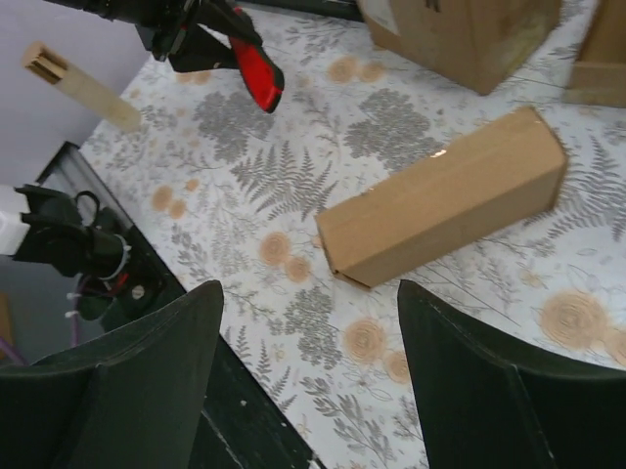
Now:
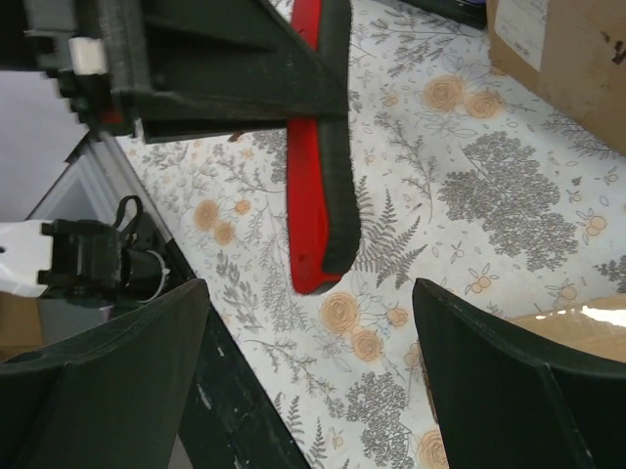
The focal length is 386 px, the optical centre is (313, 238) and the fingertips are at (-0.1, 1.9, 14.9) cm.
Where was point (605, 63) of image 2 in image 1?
[424, 10]
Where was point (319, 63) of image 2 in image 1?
out of view
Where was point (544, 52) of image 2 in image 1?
[394, 17]
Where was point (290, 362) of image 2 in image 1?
[236, 299]
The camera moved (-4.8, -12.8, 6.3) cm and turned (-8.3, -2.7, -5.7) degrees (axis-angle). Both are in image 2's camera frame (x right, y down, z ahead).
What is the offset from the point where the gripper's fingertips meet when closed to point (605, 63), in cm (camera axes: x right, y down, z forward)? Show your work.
Match in image 1: (424, 10)
Lens distortion: small
With the camera's turn undone = (424, 10) rotated by (8.3, 2.7, 5.7) degrees = (485, -63)
Shift in y = -63 - 63 = -126 px
Pixels from centre = -63 - 238 = -301 px
Depth = (focal length * move down - pixels from centre * move ahead) / shift = (386 * (-12.8) - (-301) * 6.3) / (-126) = (-4940.8 - (-1896.3)) / (-126) = -3044.5 / (-126) = 24.2 cm
Right of the camera ~ 18.6 cm
Down from the camera ~ -11.2 cm
Offset = (right, down, depth) - fingertips = (18.6, -11.2, 24.2) - (-0.1, 1.9, 14.9) = (18.7, -13.1, 9.3) cm
Between the fingers? no
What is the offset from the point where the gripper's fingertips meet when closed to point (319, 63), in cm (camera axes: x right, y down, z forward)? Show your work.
Match in image 1: out of view, so can't triangulate
Depth by eye ~ 14.8 cm
Right of the camera = (x - centre x) * depth / focal length = (319 - 313) * 14.8 / 386 = 0.2 cm
Down from the camera = (y - centre y) * depth / focal length = (63 - 238) * 14.8 / 386 = -6.7 cm
Offset = (right, down, depth) - fingertips = (0.2, -6.7, 14.8) - (-0.1, 1.9, 14.9) = (0.3, -8.6, -0.1) cm
Between the fingers? no
